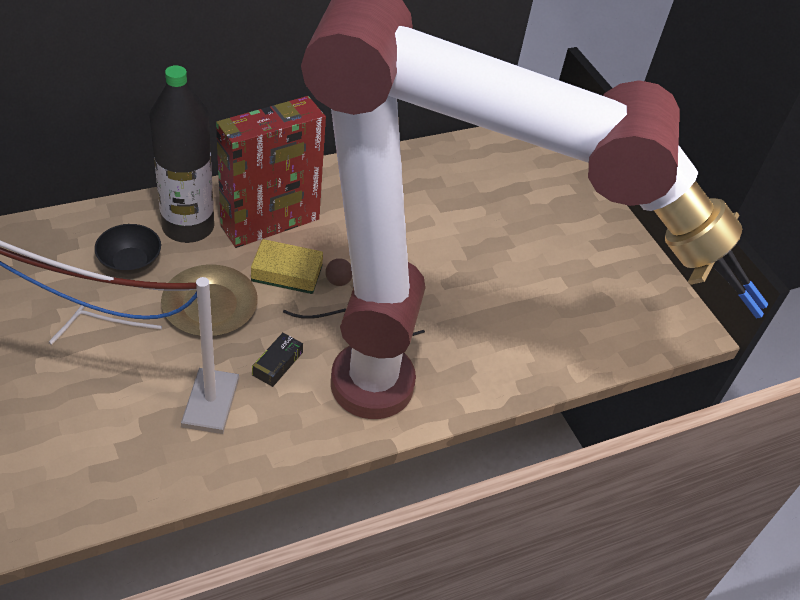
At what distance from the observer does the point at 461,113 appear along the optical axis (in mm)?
1014

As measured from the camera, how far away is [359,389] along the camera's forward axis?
138.3 cm

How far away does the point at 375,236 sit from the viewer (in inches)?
45.35

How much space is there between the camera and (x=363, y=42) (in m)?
0.937

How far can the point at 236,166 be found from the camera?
1458 millimetres

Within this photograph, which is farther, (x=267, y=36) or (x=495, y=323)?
(x=267, y=36)

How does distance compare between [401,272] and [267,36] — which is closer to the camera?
[401,272]

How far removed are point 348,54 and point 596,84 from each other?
0.936 meters

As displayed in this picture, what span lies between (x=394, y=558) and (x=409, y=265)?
0.400 meters

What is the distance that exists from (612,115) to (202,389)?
70.7 centimetres

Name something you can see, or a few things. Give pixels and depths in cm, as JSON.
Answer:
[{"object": "sponge", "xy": [287, 266], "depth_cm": 152.7}, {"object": "plate", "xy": [225, 299], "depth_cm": 150.8}]

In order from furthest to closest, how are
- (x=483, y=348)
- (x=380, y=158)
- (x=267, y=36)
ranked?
(x=267, y=36)
(x=483, y=348)
(x=380, y=158)

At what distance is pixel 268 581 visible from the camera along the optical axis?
100.6cm

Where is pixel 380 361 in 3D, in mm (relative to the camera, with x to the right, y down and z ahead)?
(-27, 86, 1328)

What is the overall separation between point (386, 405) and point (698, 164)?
48.05 inches

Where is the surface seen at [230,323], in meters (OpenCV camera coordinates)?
(-0.263, 0.036, 1.468)

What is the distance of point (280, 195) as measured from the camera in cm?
155.8

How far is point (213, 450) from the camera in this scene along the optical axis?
1.330 metres
